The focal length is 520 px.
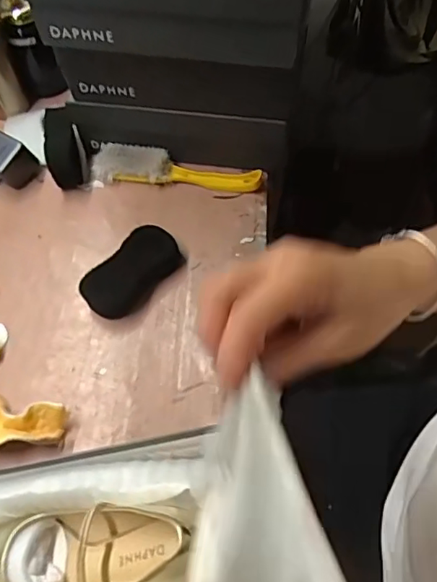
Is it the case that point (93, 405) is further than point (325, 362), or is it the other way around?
point (93, 405)

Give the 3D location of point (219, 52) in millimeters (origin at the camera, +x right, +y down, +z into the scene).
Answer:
(1, -254, 540)

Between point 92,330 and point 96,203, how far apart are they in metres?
0.197

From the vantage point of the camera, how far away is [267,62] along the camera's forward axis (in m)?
0.546

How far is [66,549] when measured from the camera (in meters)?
0.477

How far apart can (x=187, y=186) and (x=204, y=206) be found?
0.039 metres

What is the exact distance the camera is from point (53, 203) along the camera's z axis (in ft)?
2.364

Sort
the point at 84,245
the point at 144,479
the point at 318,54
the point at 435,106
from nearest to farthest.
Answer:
the point at 144,479, the point at 84,245, the point at 318,54, the point at 435,106

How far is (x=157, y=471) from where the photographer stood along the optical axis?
461 mm

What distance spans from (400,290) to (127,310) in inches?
15.23

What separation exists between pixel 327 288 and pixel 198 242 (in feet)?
1.355

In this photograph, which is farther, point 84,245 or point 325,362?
point 84,245

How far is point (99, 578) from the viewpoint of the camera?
44.3cm

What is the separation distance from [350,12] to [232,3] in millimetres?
481

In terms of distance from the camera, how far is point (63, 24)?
56.2 centimetres

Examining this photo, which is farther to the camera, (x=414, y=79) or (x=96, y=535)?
(x=414, y=79)

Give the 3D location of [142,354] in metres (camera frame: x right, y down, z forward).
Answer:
(-0.084, 0.069, 0.599)

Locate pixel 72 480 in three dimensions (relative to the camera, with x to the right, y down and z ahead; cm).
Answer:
(-11.9, 15.5, 45.5)

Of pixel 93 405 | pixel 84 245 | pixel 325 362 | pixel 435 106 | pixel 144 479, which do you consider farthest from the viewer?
pixel 435 106

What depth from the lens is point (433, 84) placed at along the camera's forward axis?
100.2 cm

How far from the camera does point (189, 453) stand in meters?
0.490

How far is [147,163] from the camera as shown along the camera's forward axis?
71.0 centimetres

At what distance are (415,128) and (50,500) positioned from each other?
0.989 metres
